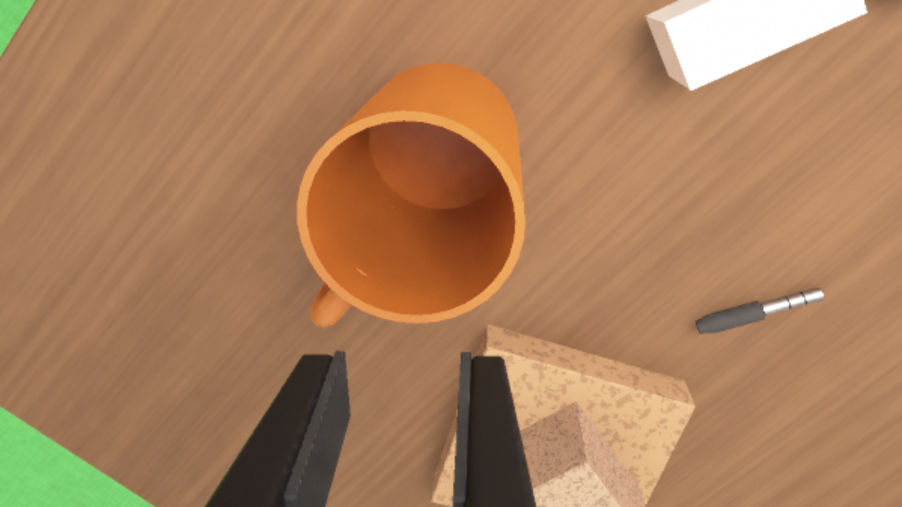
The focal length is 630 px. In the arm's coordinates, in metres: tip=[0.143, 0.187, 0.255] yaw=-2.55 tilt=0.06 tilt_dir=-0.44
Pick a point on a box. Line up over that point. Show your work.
Box: pixel (585, 500)
Where the gripper would land: (463, 141)
Error right in the picture ~ 0.058 m
Error up in the picture ~ -0.147 m
Picture right, in the arm's axes = (cos(yaw), sin(yaw)) = (cos(-2.55), sin(-2.55)) = (-0.830, -0.558)
Picture up, in the arm's axes = (-sin(yaw), cos(yaw)) = (0.558, -0.830)
Move = error right * picture right + error up * picture up = 0.058 * (-0.830, -0.558) + (-0.147) * (0.558, -0.830) = (-0.130, 0.090) m
Target = tip + move = (0.143, 0.187) + (-0.130, 0.090) = (0.013, 0.277) m
Distance to move = sqrt((-0.130)**2 + 0.090**2) = 0.158 m
Lined up before moving (within 0.02 m)? 0.158 >= 0.02, so no
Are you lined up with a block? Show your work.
Block: pixel (758, 12)
Where the gripper would land: (463, 141)
Error right in the picture ~ 0.114 m
Error up in the picture ~ 0.061 m
Picture right, in the arm's axes = (cos(yaw), sin(yaw)) = (cos(-2.55), sin(-2.55)) = (-0.830, -0.558)
Picture up, in the arm's axes = (-sin(yaw), cos(yaw)) = (0.558, -0.830)
Move = error right * picture right + error up * picture up = 0.114 * (-0.830, -0.558) + 0.061 * (0.558, -0.830) = (-0.061, -0.114) m
Target = tip + move = (0.143, 0.187) + (-0.061, -0.114) = (0.082, 0.073) m
Distance to move = sqrt((-0.061)**2 + (-0.114)**2) = 0.129 m
Lined up (within 0.02 m)? 0.129 >= 0.02, so no
